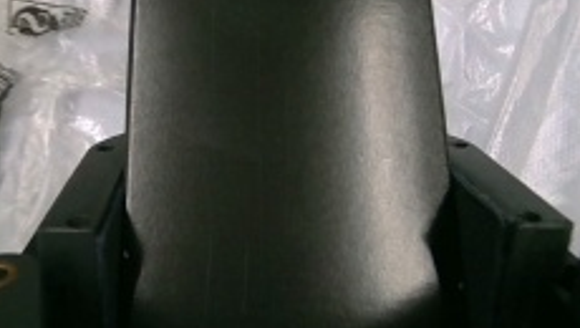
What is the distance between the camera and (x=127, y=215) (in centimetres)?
7.1

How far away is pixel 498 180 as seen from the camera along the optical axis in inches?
3.04

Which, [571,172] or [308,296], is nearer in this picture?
[308,296]

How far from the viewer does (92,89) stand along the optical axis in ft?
0.475

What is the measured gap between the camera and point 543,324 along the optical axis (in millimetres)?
71

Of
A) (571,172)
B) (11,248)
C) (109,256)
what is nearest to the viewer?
(109,256)

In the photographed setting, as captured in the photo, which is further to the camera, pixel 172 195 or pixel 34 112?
pixel 34 112

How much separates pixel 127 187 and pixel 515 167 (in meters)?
0.118

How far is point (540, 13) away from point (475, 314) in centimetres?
12.4

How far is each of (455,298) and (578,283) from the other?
1.4 cm

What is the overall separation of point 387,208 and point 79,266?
0.039 m

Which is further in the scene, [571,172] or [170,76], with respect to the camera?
[571,172]

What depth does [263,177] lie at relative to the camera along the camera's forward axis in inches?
2.81

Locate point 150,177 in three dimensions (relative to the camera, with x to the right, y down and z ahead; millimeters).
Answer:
(-19, 2, 71)

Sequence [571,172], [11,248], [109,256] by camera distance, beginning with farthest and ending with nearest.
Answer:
[571,172] > [11,248] > [109,256]

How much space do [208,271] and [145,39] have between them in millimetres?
33

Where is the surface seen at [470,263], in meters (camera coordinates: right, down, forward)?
(0.022, 0.012, 0.073)

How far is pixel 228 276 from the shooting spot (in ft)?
0.224

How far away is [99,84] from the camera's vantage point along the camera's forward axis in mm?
146

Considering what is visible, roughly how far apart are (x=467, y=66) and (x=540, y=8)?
0.029 meters

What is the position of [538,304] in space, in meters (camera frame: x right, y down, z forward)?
(0.029, 0.017, 0.070)

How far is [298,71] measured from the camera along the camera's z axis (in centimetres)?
7.5

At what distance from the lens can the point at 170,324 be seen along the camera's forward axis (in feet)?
0.222
